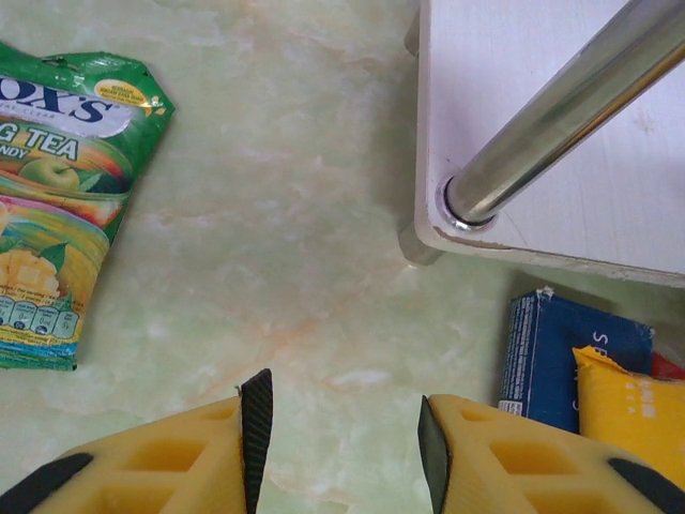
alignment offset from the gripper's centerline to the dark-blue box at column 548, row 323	right by 10.7 cm and down by 6.9 cm
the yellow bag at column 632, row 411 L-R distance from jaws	right by 13.0 cm
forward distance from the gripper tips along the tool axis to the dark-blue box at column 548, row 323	11.2 cm
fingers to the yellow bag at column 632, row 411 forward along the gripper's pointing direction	6.6 cm
